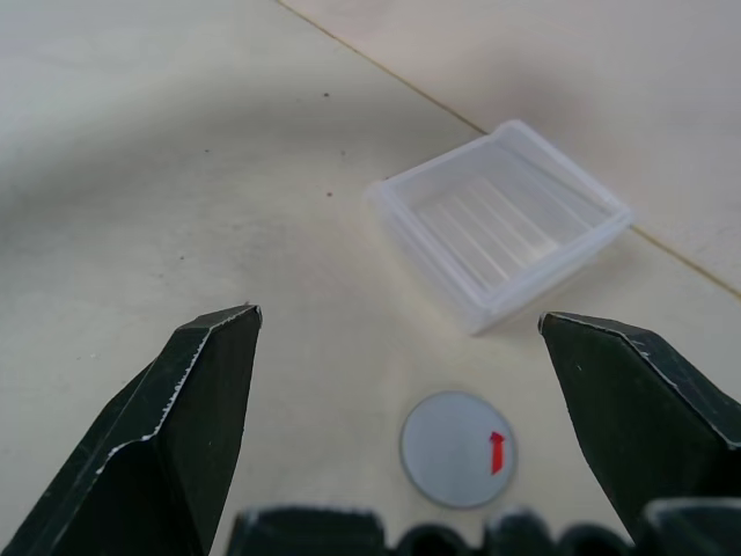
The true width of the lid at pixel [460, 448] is 0.045 m.
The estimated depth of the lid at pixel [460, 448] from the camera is 0.182 m.
